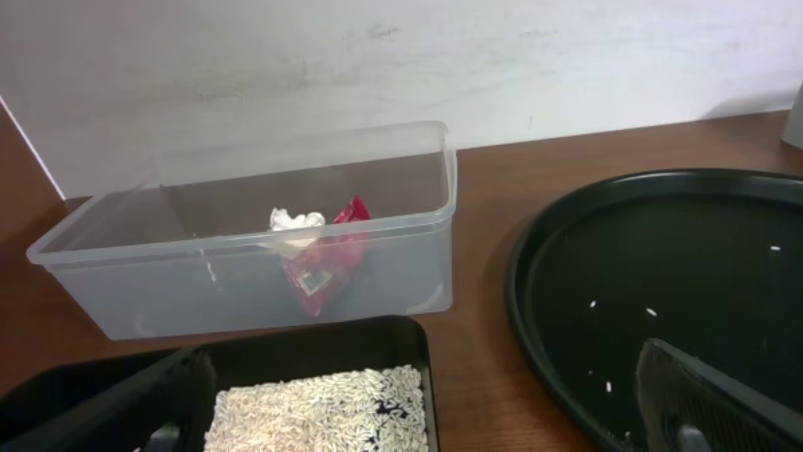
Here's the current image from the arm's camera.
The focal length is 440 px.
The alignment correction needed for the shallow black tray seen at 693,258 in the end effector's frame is 220 millimeters to the right and 121 millimeters down.
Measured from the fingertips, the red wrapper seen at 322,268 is 226 millimeters away.
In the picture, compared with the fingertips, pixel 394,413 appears lower.
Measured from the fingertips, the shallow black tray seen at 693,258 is 345 millimeters away.
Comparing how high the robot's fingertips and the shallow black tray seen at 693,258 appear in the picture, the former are lower.
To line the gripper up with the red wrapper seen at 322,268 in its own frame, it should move 75 millimeters to the left and 101 millimeters down.
